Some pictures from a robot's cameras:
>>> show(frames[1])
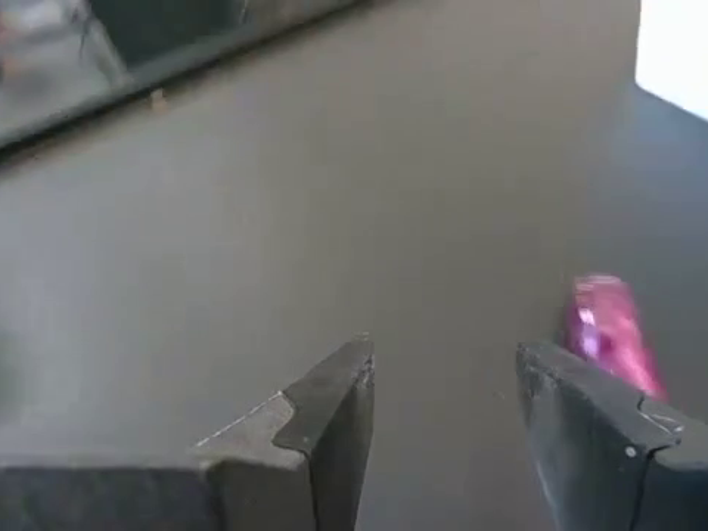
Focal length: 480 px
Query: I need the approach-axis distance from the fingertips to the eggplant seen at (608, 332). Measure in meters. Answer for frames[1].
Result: 0.060m.
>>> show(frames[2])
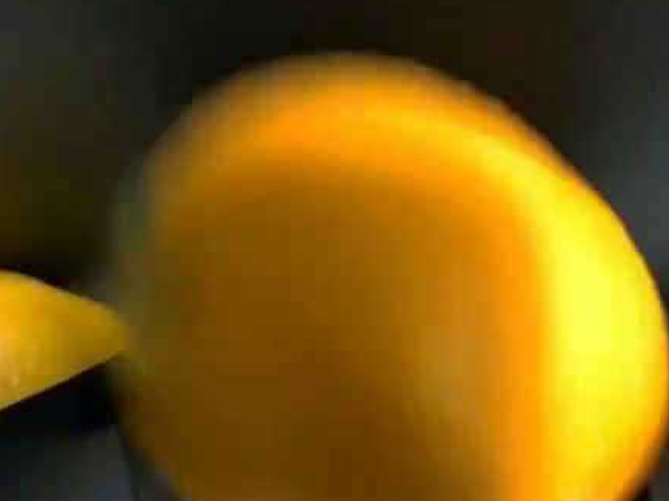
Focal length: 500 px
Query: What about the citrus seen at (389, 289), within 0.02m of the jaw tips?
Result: No.
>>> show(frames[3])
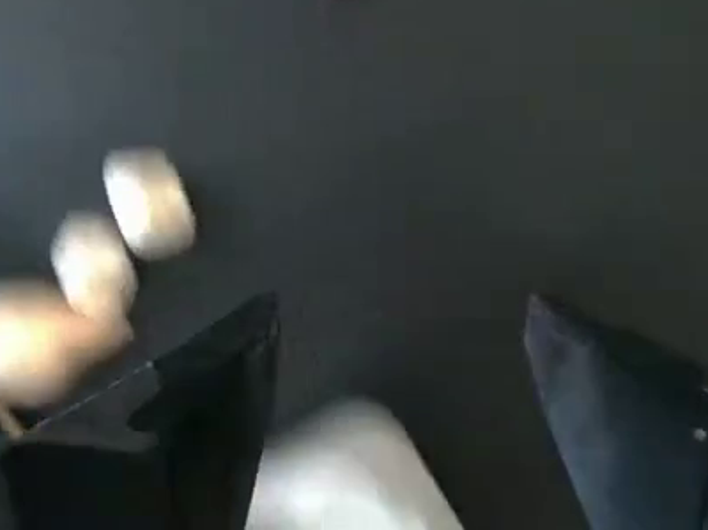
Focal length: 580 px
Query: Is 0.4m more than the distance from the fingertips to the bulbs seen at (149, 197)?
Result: Yes.
